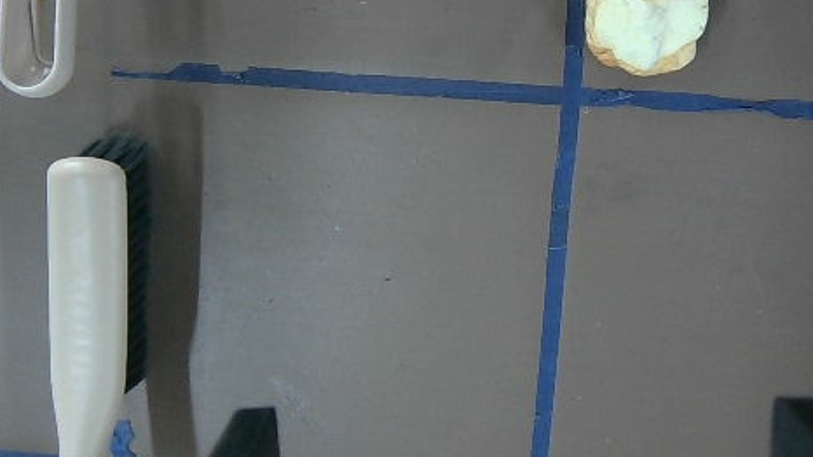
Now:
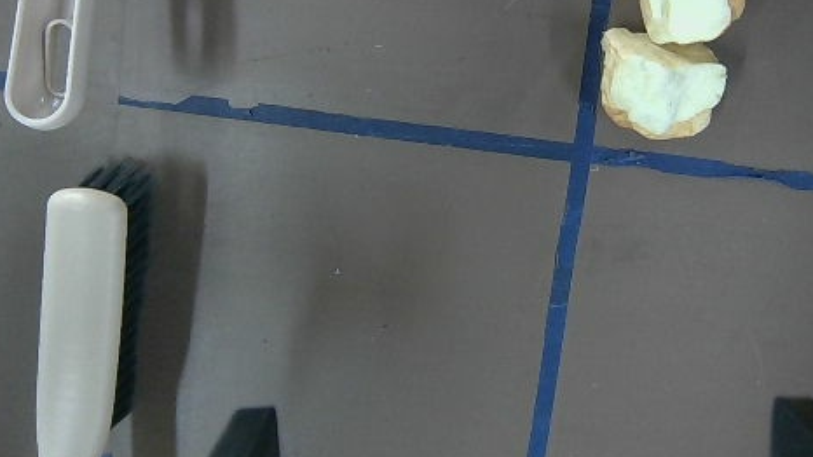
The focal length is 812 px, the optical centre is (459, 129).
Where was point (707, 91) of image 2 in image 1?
[690, 23]
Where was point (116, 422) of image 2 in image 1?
[130, 388]
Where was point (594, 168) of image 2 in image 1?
[584, 110]
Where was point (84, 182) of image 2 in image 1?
[83, 152]
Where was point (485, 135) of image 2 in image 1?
[474, 84]
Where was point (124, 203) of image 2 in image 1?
[122, 169]
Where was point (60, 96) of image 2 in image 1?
[50, 64]
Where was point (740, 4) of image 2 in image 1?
out of view
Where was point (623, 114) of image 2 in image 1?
[608, 52]
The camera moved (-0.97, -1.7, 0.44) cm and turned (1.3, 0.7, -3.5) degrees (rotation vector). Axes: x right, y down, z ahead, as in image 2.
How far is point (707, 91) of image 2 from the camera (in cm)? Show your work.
Match in image 1: (690, 23)
Lens distortion: small
Corrected for the turn = (690, 23) rotated by (-1.3, -0.7, 3.5) degrees = (684, 56)
Parallax in y = 56 − 91 = -35 px
Pixels from centre = 56 − 129 = -73 px
Depth = (focal length × move down − pixels from centre × move ahead) / parallax = (812 × (-1.7) − (-73) × 0.44) / (-35) = (-1380.4 − (-32.12)) / (-35) = -1348.28 / (-35) = 38.5 cm
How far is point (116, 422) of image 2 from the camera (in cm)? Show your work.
Match in image 1: (130, 388)
Lens distortion: small
Corrected for the turn = (130, 388) rotated by (-1.3, -0.7, 3.5) degrees = (100, 389)
Parallax in y = 389 − 422 = -33 px
Pixels from centre = 389 − 129 = 260 px
Depth = (focal length × move down − pixels from centre × move ahead) / parallax = (812 × (-1.7) − 260 × 0.44) / (-33) = (-1380.4 − 114.4) / (-33) = -1494.8 / (-33) = 45.3 cm
